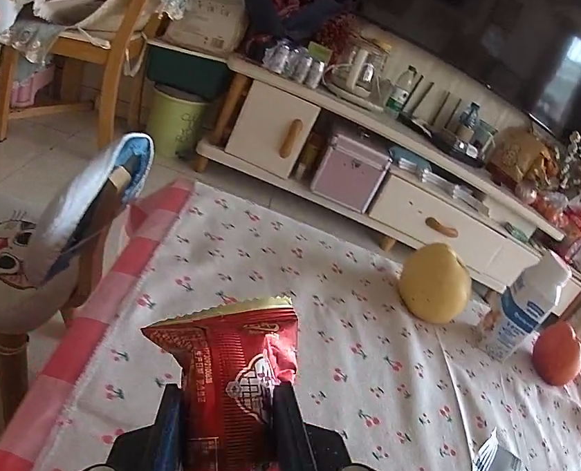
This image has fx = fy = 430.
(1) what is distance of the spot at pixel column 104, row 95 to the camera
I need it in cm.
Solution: 119 centimeters
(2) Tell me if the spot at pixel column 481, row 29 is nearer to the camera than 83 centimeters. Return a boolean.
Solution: false
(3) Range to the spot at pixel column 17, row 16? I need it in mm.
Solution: 964 millimeters
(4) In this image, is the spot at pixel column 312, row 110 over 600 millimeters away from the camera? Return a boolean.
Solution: true
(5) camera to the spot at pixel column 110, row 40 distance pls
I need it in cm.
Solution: 111 centimeters
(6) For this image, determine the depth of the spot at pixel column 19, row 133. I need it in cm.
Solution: 129 centimeters
